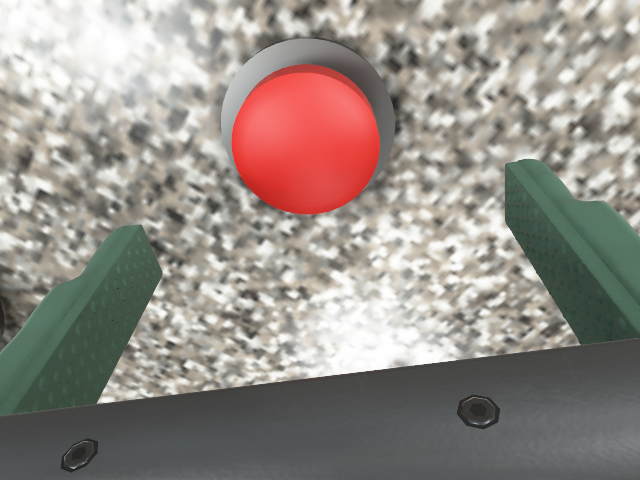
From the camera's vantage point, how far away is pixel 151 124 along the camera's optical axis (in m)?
0.208

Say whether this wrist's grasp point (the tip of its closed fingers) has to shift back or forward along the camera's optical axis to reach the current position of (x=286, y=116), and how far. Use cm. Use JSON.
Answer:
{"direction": "forward", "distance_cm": 2.2}

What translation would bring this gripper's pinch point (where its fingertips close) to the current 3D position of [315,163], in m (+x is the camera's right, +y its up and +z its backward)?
(-0.002, 0.023, -0.031)

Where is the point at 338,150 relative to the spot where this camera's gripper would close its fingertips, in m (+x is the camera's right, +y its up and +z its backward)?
(0.006, 0.028, -0.028)

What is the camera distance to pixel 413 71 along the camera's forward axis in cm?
19.5

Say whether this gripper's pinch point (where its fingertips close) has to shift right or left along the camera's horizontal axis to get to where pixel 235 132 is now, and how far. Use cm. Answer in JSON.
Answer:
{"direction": "left", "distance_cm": 3.2}

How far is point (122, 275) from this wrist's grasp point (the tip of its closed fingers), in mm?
60

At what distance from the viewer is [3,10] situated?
0.186 metres

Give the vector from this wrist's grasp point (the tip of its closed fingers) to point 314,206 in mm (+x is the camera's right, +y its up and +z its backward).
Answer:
(-3, 8, -41)

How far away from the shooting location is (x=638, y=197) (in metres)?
0.221

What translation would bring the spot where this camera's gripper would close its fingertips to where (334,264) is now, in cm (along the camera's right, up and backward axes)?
(0.7, -1.8, -9.0)

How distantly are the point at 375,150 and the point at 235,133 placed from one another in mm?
53

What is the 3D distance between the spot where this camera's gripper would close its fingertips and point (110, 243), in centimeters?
6.3

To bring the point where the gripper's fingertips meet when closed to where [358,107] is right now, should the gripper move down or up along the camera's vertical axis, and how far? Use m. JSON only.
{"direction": "up", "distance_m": 0.042}

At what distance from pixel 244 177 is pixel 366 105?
2.13 inches

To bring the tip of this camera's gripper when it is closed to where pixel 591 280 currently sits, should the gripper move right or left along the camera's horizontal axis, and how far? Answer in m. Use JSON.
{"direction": "right", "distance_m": 0.052}

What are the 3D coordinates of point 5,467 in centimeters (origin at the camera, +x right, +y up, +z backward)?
(-4.1, -3.0, -6.4)

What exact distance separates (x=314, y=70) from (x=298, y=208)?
53 mm

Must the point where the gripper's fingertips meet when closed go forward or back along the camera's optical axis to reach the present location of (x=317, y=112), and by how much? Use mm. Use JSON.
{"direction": "forward", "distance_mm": 21}

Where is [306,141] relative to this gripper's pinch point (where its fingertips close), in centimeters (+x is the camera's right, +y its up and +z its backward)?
(-0.5, 3.1, -2.7)
